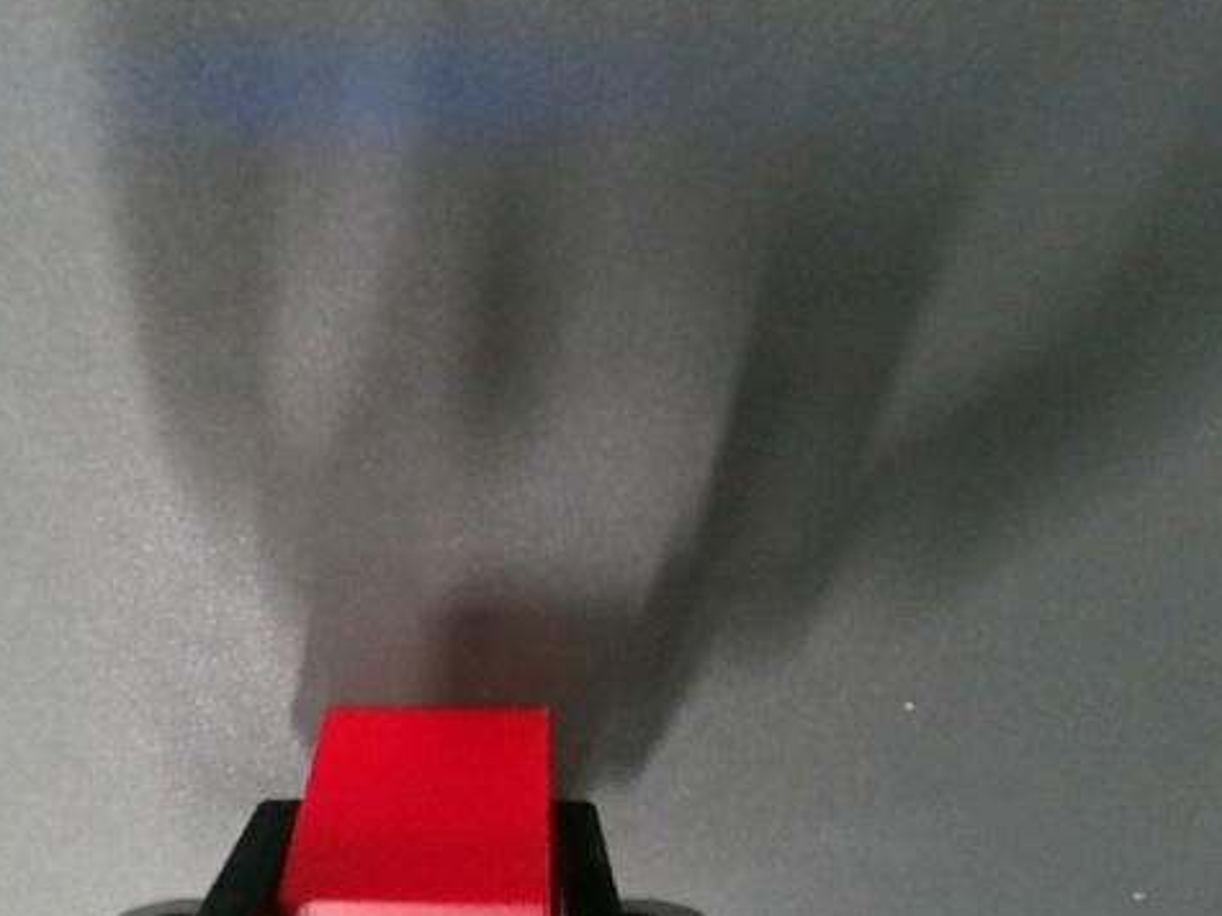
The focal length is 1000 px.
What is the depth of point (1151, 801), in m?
0.159
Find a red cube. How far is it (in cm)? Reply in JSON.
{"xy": [425, 865], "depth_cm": 13.2}
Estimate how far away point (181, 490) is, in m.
0.136
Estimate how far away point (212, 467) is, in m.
0.133
